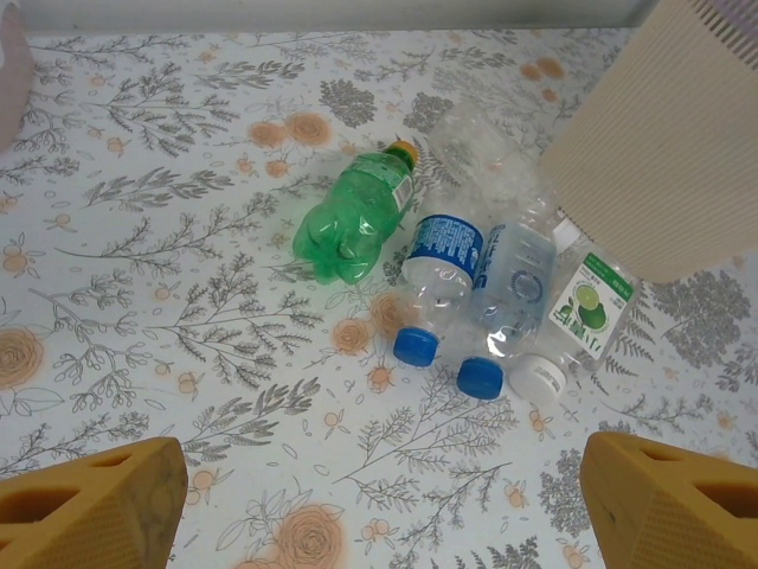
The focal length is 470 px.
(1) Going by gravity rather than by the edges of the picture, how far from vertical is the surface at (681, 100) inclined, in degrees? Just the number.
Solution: 3
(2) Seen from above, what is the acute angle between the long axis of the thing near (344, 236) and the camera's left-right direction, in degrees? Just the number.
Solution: 62
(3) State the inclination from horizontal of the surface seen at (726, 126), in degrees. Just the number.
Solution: 89
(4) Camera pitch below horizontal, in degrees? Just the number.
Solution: 59
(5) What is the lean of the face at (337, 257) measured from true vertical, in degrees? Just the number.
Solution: 21
